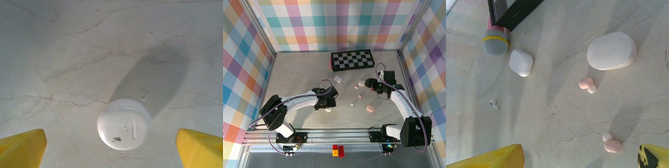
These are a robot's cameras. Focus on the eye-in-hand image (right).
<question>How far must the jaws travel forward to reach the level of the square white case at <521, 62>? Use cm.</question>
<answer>22.9 cm</answer>
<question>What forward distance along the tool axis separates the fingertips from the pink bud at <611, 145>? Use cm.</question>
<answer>8.9 cm</answer>
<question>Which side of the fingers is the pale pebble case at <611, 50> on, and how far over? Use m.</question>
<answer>0.037 m right</answer>
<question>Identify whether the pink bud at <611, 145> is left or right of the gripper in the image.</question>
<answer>right</answer>
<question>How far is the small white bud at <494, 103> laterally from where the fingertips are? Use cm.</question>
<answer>20.2 cm left</answer>
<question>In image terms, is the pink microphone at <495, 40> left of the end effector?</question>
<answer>yes</answer>
